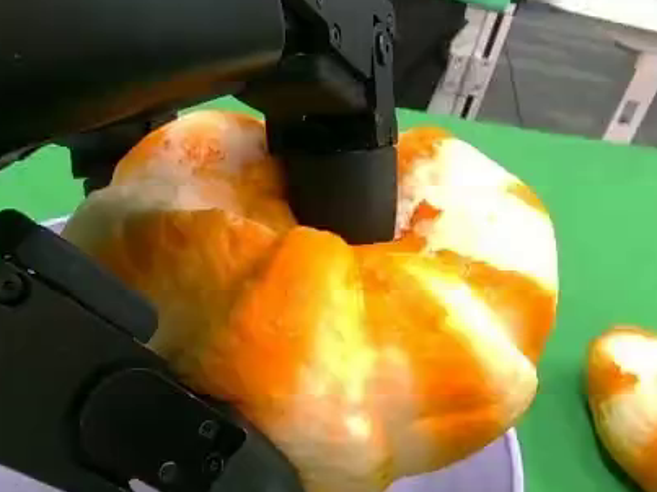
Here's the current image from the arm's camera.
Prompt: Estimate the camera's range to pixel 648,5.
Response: 1263 millimetres.

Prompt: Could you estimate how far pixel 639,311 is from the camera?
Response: 345 millimetres.

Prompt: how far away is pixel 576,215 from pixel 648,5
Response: 1049 millimetres.

